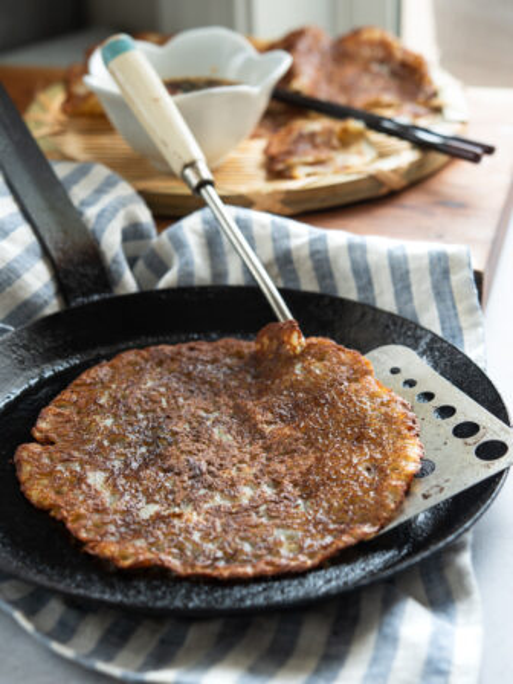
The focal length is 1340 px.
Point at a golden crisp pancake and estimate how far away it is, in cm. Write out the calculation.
Location: (223, 455)
Endpoints: (19, 467), (419, 443)
Apparent size = sqrt((419 - 19)**2 + (467 - 443)**2) = 401 px
Real size ~ 18.2 cm
Depth = focal length * real size / apparent size = 1340 * 18.2 / 401 = 60.8 cm
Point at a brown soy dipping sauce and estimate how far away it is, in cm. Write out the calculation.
Location: (196, 84)
Endpoints: (165, 86), (238, 81)
Apparent size = sqrt((238 - 165)**2 + (86 - 81)**2) = 73 px
Real size ~ 4.9 cm
Depth = focal length * real size / apparent size = 1340 * 4.9 / 73 = 89.9 cm
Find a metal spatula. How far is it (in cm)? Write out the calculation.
Location: (179, 147)
Endpoints: (112, 37), (289, 318)
Apparent size = sqrt((289 - 112)**2 + (318 - 37)**2) = 332 px
Real size ~ 18.8 cm
Depth = focal length * real size / apparent size = 1340 * 18.8 / 332 = 75.9 cm
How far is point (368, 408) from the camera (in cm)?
62.5
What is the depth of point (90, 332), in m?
0.71
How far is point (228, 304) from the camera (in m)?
0.73
